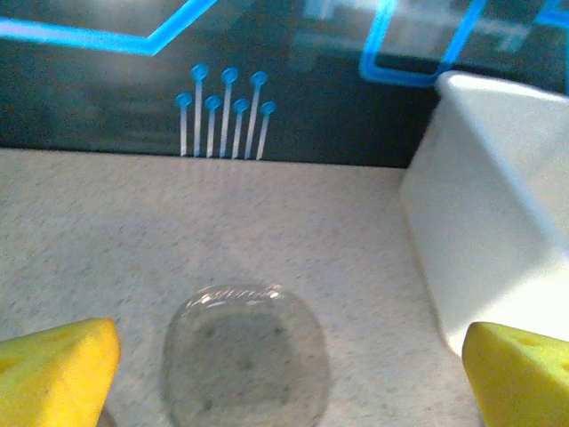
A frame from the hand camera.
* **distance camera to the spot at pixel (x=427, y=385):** 33.2 cm
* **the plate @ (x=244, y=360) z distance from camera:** 31.4 cm
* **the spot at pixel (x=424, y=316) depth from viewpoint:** 38.7 cm
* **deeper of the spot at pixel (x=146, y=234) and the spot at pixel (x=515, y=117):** The spot at pixel (x=515, y=117)
